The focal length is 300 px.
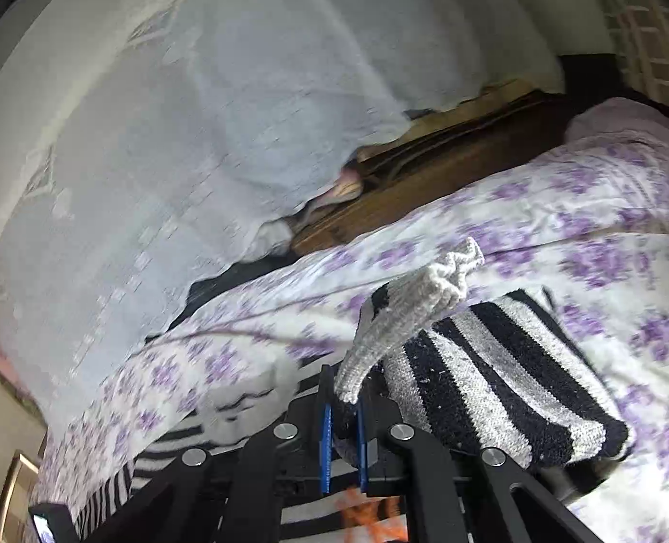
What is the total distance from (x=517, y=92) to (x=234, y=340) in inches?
27.12

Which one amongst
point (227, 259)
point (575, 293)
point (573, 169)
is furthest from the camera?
point (227, 259)

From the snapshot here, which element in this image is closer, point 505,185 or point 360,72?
point 505,185

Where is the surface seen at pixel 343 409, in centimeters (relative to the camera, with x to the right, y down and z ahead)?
(0.3, 4.5, 8.8)

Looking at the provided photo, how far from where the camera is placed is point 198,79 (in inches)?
16.22

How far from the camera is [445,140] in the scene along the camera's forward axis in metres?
0.479

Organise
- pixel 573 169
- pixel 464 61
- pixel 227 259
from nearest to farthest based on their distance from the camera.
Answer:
pixel 573 169 → pixel 464 61 → pixel 227 259

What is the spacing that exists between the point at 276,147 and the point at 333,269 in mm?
264

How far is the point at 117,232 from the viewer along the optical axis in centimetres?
52.2

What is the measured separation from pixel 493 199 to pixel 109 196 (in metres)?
0.698

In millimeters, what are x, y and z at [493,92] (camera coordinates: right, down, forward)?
(301, -357, 434)

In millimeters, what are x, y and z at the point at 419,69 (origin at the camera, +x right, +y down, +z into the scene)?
(140, -351, 404)

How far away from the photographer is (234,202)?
1.720 feet

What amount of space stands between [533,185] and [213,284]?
603 millimetres

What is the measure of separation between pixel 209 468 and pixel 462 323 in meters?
0.137

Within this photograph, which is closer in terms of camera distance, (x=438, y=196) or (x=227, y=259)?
(x=438, y=196)

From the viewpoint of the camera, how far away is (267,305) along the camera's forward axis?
38.1cm

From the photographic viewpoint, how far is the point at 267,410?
0.259 metres

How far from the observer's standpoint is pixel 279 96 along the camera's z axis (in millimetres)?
428

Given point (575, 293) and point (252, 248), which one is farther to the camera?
point (252, 248)

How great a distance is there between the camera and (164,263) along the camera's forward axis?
574mm

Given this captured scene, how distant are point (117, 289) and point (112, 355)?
22.4 centimetres

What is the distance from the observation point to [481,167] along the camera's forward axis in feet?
1.560
